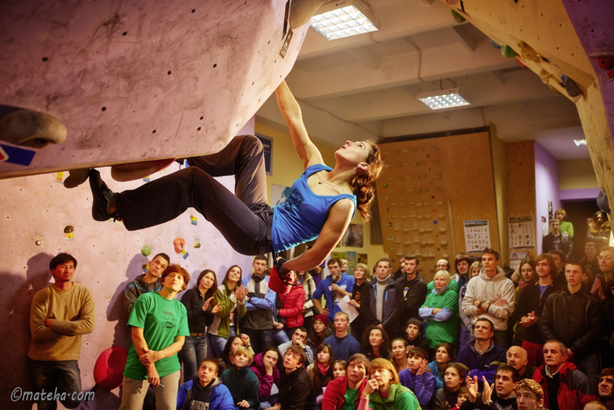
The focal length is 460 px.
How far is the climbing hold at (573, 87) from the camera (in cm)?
256.6
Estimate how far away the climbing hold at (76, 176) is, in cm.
183.8
